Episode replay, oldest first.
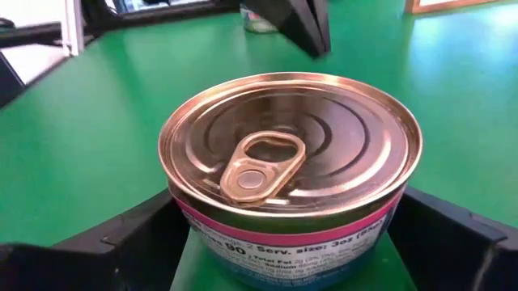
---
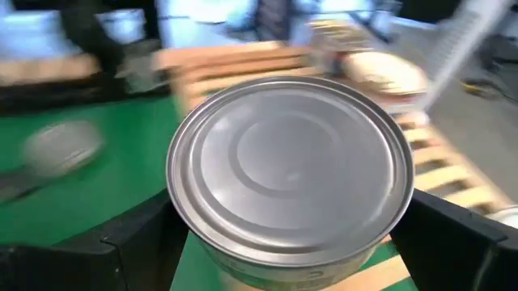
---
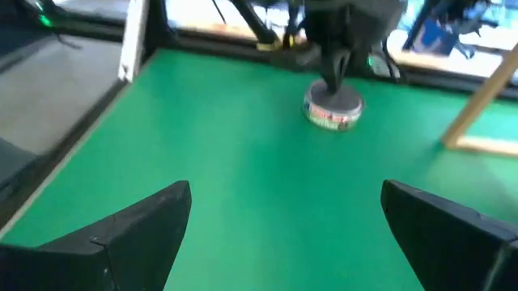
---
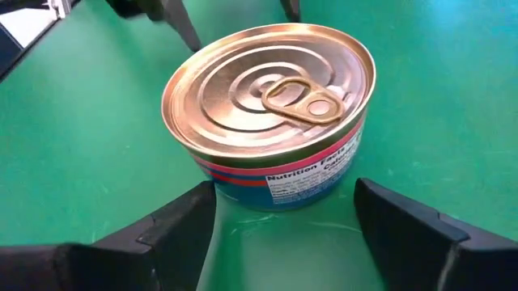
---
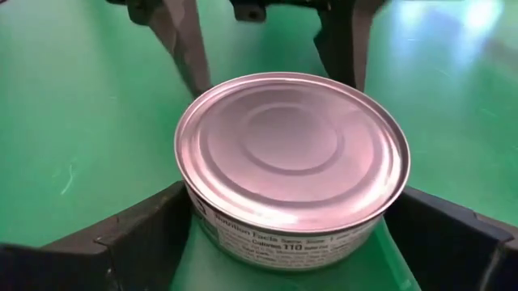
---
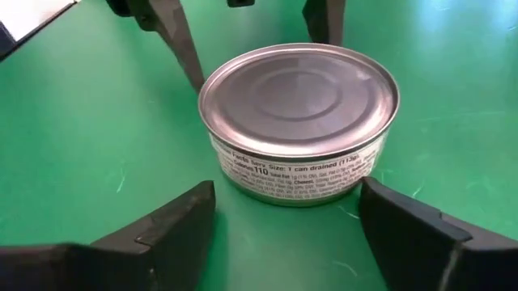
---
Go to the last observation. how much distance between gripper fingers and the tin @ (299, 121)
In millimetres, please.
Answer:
31 millimetres
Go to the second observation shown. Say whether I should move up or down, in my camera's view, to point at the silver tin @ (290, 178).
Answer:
up
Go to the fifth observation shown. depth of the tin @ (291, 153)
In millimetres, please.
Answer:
98 millimetres
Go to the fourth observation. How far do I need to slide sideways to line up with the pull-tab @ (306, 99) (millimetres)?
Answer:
5 millimetres to the right
